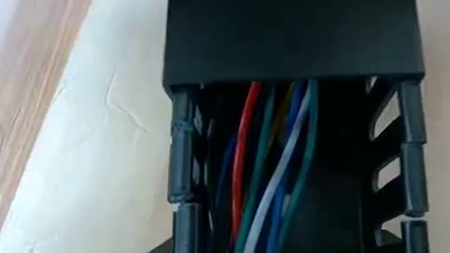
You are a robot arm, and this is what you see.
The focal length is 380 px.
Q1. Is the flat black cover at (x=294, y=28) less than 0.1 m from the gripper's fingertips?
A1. Yes

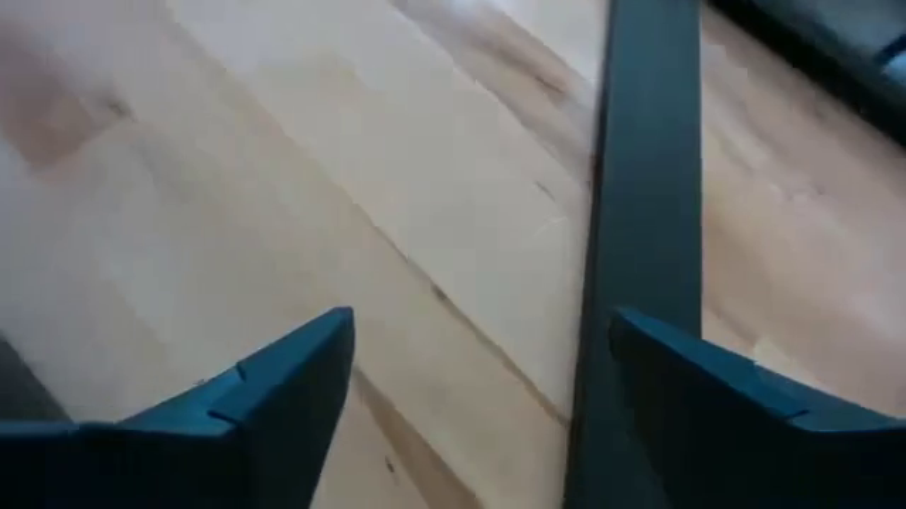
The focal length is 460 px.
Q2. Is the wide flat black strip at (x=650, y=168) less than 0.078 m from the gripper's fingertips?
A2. No

